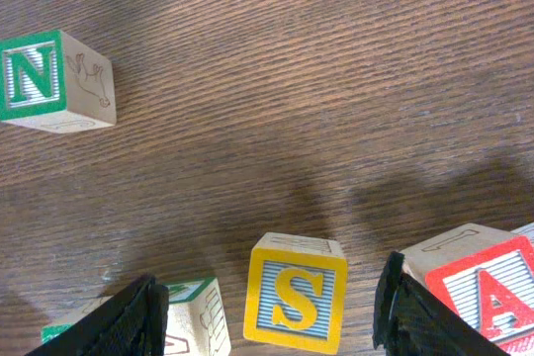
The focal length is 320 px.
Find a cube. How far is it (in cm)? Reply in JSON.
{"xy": [53, 79], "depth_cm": 11.7}
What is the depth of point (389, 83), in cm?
12.7
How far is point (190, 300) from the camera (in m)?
0.108
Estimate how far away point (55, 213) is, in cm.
15.1
